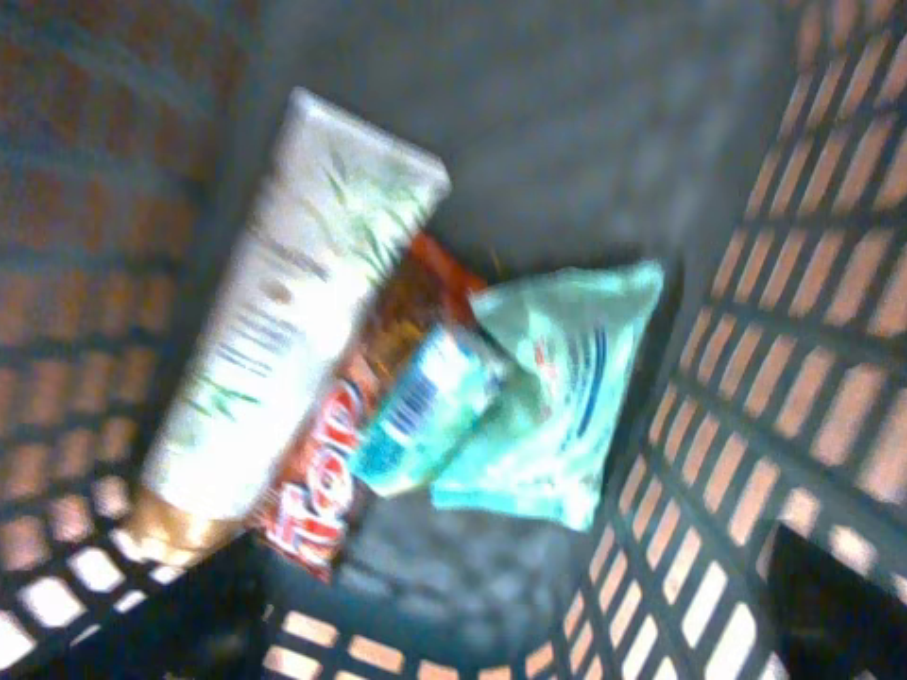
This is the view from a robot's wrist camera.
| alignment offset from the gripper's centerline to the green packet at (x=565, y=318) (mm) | right 20 and down 36 |
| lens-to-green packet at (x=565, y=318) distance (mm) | 266 |
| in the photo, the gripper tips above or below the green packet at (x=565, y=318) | below |
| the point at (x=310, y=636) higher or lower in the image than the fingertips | lower |
